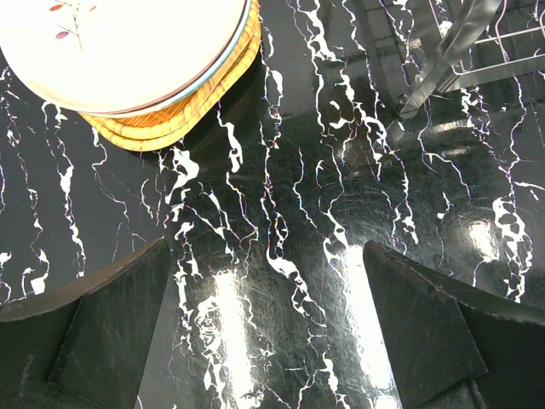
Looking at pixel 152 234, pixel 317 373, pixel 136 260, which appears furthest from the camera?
pixel 152 234

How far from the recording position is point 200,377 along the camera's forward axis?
30.8cm

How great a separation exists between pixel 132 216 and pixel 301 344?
0.206m

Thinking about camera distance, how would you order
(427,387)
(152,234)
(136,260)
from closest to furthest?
(427,387), (136,260), (152,234)

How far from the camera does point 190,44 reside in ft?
0.823

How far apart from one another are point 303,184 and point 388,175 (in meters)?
0.083

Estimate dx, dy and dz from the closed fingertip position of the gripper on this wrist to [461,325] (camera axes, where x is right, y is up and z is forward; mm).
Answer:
(45, -8, -73)

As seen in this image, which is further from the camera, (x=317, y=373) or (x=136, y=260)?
(x=317, y=373)

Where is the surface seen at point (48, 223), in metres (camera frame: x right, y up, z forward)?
(-0.230, -0.016, 0.336)

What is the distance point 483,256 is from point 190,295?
280 millimetres

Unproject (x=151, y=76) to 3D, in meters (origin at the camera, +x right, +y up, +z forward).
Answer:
(-0.093, 0.100, 0.251)

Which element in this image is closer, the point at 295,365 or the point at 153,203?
the point at 295,365

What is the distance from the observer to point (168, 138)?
0.314 meters

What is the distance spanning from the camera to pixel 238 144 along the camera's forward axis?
1.104ft

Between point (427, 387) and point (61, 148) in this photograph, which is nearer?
point (427, 387)

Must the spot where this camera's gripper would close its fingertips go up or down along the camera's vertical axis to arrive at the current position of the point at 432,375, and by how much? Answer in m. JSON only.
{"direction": "down", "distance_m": 0.026}

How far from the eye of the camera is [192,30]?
25.3cm

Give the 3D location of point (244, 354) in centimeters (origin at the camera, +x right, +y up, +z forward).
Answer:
(-2.7, -13.7, 30.9)

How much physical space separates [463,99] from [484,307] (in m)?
0.319

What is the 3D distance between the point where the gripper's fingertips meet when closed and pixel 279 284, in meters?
0.175

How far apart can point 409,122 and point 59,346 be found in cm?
33.7

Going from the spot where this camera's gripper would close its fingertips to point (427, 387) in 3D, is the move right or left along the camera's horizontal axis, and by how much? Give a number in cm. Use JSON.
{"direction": "right", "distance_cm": 4.5}

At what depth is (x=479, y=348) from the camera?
0.229 feet

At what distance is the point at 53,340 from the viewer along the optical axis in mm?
69

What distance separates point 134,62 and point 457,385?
0.280 m

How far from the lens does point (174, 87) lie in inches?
9.70

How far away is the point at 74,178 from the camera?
1.119 feet
